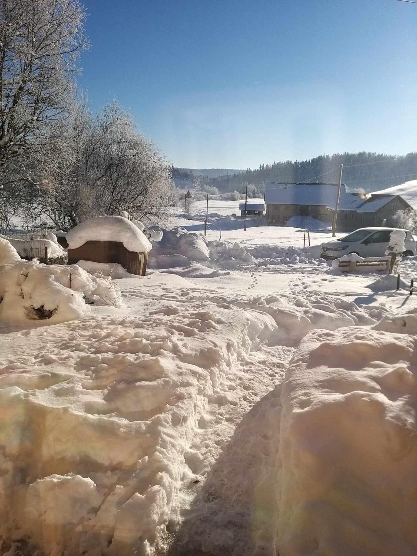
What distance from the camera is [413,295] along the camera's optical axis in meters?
8.16

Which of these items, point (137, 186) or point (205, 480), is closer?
point (205, 480)

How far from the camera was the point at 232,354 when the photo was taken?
14.8ft

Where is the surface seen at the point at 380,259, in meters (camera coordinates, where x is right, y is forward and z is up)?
(6.23, 12.34, 0.67)

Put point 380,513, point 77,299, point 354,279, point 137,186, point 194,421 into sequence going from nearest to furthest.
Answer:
1. point 380,513
2. point 194,421
3. point 77,299
4. point 354,279
5. point 137,186

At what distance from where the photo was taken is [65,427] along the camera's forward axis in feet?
8.74

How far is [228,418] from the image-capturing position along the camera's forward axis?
335 centimetres

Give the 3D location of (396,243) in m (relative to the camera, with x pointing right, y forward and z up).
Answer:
(5.81, 10.48, 1.08)

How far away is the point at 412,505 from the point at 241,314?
3.94 metres

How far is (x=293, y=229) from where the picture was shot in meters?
36.3

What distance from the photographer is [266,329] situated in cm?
557

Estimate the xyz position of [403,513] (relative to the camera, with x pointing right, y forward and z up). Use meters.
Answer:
(0.97, 1.69, -1.17)

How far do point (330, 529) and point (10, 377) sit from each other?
296 cm

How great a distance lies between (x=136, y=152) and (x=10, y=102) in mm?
13042

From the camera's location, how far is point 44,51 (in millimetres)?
10773

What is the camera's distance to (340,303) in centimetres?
698

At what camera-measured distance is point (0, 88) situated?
404 inches

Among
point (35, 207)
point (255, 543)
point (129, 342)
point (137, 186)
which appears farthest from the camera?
point (137, 186)

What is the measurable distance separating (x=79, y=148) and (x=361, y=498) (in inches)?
798

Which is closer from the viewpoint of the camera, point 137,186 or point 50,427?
point 50,427

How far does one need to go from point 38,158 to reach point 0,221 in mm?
4763

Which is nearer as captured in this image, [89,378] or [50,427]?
[50,427]

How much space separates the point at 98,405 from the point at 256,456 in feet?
4.60
